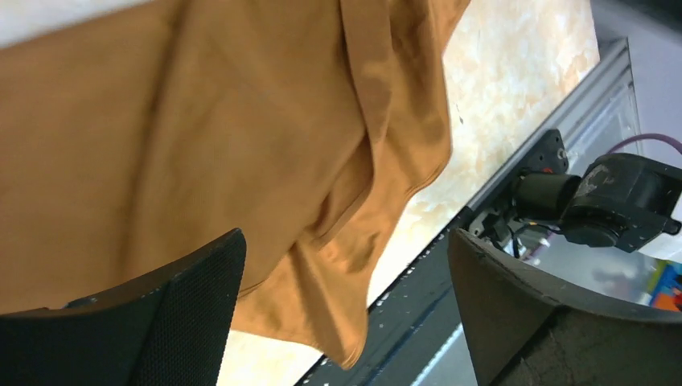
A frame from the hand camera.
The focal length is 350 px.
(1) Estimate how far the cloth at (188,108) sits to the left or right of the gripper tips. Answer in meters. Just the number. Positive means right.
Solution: -0.108
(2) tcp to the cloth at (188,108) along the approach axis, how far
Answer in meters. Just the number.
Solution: 0.114
